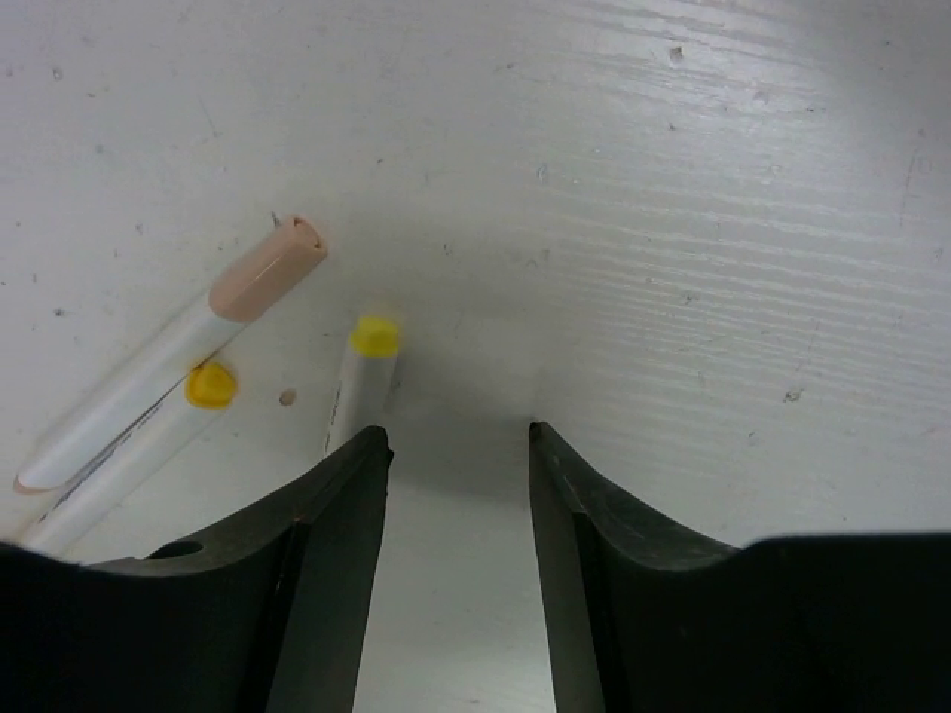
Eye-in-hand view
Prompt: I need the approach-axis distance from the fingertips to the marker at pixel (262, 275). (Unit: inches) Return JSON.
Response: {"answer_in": 1.2}

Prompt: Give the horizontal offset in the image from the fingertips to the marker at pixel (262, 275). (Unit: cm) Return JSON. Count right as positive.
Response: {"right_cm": -4.9}

